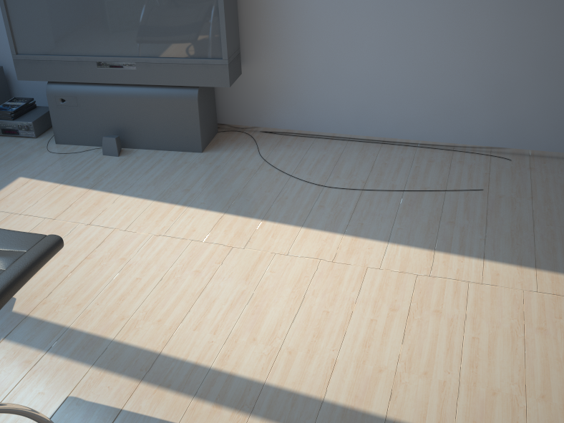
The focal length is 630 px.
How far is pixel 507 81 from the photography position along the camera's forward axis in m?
4.22

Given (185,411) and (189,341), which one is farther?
(189,341)

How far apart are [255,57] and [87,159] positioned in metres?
1.45

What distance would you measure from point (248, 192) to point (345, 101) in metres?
1.10

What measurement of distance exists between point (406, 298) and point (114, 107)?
267cm

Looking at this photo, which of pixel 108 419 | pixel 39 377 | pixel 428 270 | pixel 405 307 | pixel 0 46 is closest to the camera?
pixel 108 419

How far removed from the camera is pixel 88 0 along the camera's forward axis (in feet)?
14.1

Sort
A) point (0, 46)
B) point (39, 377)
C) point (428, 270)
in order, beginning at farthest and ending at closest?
point (0, 46)
point (428, 270)
point (39, 377)

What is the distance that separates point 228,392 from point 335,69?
2.68m

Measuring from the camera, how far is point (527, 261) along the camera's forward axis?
131 inches

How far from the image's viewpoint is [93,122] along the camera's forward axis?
472 cm

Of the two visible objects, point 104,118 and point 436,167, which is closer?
point 436,167

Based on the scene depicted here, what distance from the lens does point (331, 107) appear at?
15.3 ft

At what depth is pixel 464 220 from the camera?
3.70 meters

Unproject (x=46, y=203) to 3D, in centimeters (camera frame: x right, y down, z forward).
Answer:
(-152, -5, 403)

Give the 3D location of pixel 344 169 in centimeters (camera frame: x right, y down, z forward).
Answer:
(42, -28, 432)

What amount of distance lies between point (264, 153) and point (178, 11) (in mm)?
1149

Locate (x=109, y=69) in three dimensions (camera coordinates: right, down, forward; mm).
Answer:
(-1248, -1028, 4512)

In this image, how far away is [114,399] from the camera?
101 inches

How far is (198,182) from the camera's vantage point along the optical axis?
4229mm

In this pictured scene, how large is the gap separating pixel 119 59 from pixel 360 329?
271 centimetres

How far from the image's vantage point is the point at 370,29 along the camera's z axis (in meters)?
4.32

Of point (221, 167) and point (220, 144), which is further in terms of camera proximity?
point (220, 144)
